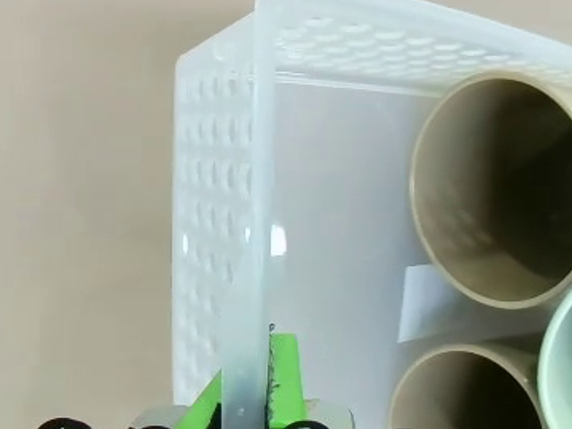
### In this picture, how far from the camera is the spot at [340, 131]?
approx. 9.0 in

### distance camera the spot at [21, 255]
approx. 12.0 in

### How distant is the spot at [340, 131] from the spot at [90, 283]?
approx. 6.7 in

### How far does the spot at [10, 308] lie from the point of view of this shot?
approx. 12.2 in

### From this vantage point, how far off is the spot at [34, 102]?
approx. 11.6 in

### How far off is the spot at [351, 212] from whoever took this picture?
approx. 9.4 in

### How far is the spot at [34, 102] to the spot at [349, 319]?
approx. 8.0 in

